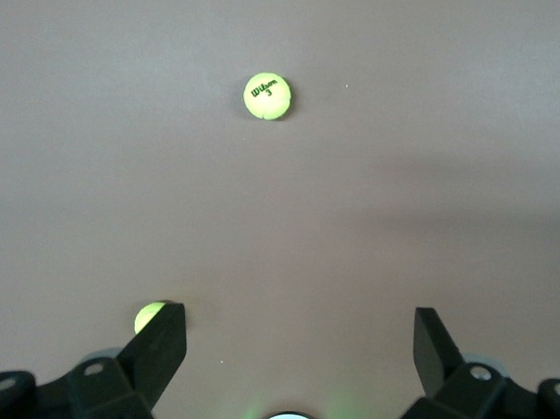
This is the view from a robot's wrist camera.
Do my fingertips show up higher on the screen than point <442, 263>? no
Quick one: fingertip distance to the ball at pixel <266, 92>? 44.2 centimeters
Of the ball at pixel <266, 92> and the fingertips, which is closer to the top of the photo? the ball at pixel <266, 92>
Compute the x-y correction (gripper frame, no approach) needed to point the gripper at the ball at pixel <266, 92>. 7.3 centimeters to the left; 15.5 centimeters up
